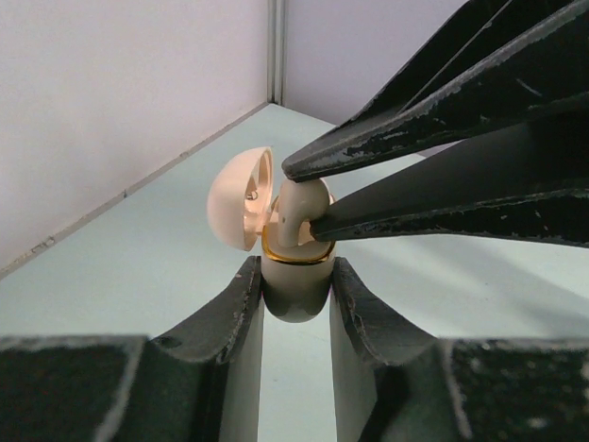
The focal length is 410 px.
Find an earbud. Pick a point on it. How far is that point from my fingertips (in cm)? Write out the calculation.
Where the fingertips would meet: pixel (301, 268), depth: about 14.9 cm
Earbud: pixel (304, 198), depth: about 11.6 cm
Ahead = object depth - fingertip depth = 11.6 - 14.9 = -3.3 cm
Right of the fingertips: about 0.1 cm
Down from the fingertips: about -2.4 cm
Total distance = sqrt(ahead^2 + right^2 + down^2) = sqrt((-3.3)^2 + 0.1^2 + (-2.4)^2) = 4.1 cm
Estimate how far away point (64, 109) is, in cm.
52.1
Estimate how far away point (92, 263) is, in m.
0.53
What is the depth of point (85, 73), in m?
0.53
